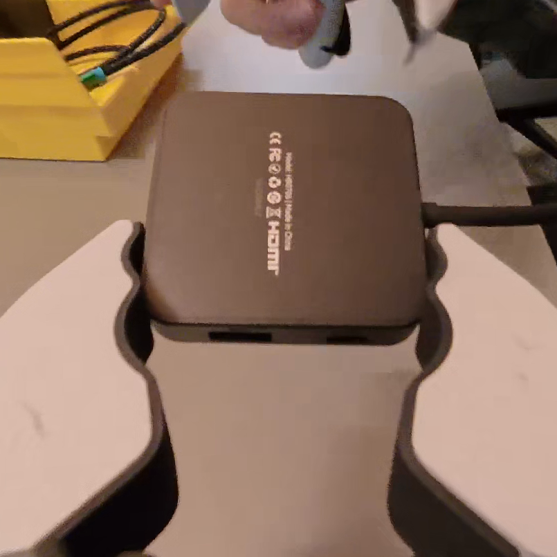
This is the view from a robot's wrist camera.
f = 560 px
The vector from the black switch at [283, 212] to the spot at [276, 334] has a length of 2.7 centimeters.
The vector from the spot at [441, 120] to the spot at [180, 272] has a length of 35.4 centimeters.
The vector from the spot at [510, 53] to the spot at [79, 542] has a length of 38.8 centimeters.
The vector from the spot at [545, 477] to the spot at [185, 115] has a length of 10.5 centimeters.
The range from the camera to the black switch at [283, 212] is 12.2 centimeters.
